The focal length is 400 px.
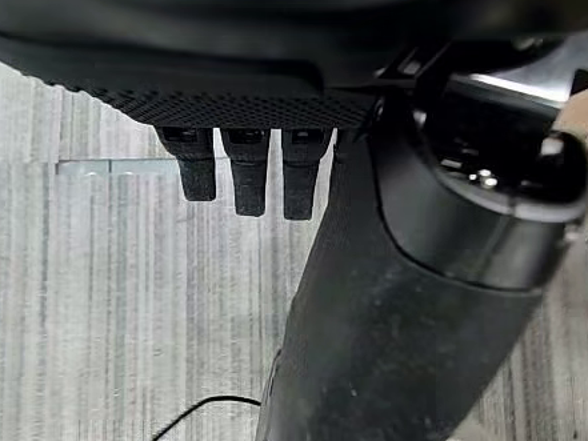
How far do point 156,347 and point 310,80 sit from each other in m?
0.627

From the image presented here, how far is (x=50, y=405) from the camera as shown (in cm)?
59.6

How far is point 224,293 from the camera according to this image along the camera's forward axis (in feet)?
2.054

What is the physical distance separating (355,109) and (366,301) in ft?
0.113

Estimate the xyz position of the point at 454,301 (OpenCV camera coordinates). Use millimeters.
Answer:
(25, 13, 65)

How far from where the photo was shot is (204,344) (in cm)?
61.8

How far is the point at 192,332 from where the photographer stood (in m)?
0.619

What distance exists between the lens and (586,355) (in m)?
0.641

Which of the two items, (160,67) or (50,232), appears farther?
(50,232)

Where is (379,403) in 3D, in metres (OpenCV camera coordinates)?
(0.017, 0.036, 0.082)

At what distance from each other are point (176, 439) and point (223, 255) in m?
0.272

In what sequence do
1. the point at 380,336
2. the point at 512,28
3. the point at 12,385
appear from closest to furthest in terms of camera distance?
1. the point at 512,28
2. the point at 380,336
3. the point at 12,385

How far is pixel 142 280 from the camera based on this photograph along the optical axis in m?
0.618

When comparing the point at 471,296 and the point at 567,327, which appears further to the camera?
the point at 567,327

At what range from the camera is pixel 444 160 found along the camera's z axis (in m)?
0.061

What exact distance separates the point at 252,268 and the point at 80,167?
1.019 ft

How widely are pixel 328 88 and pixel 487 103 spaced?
0.024m

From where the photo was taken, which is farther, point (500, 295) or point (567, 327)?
point (567, 327)

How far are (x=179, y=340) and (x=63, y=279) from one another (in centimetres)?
19.7

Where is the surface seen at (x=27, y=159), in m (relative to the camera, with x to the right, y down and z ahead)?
(-0.412, -0.095, 0.620)

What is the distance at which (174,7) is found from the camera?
49 millimetres

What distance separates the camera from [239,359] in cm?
62.0

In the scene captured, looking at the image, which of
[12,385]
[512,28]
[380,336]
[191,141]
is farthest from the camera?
[12,385]
